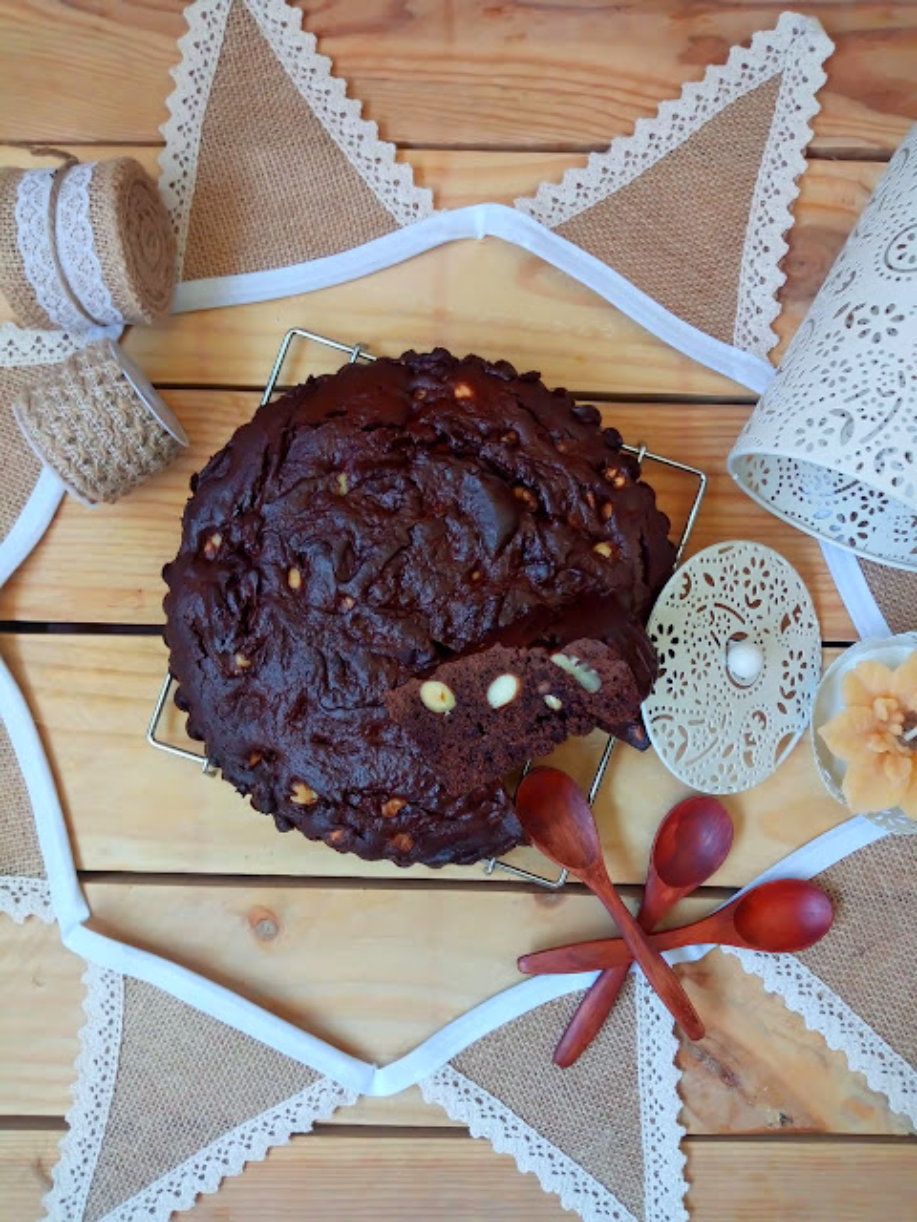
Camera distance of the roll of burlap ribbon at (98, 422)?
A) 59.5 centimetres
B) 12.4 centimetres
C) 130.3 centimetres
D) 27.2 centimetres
A)
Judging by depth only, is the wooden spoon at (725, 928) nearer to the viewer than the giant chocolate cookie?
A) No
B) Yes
A)
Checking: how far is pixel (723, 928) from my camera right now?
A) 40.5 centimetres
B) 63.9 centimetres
B)
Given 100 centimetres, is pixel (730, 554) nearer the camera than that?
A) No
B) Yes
B)
